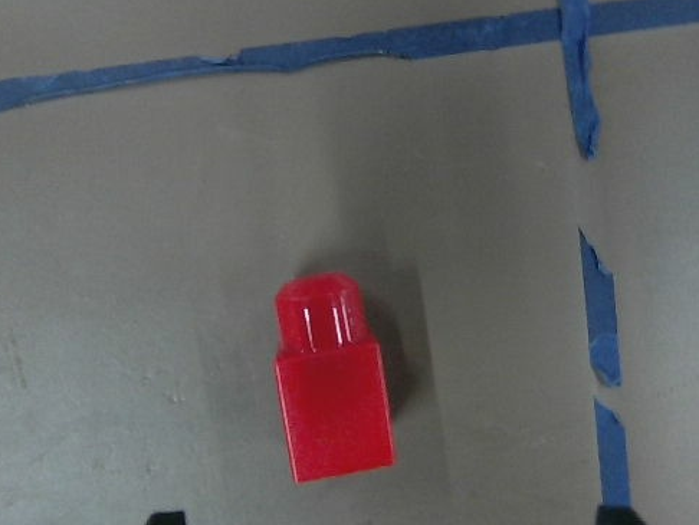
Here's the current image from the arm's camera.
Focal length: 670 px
Q: Could you estimate how far pixel x=571, y=256 is from the camera, in m?
A: Approx. 0.222 meters
Q: How far is it from pixel x=531, y=297 over to pixel x=527, y=420, in m?
A: Approx. 0.043 meters
Q: Report the depth value at pixel x=527, y=420. Report lengths in m.
A: Approx. 0.228 meters
Q: Pixel x=226, y=341 from pixel x=619, y=312, distance, in m?
A: Approx. 0.131 meters
Q: Range to pixel x=619, y=312, in m?
A: Approx. 0.226 meters
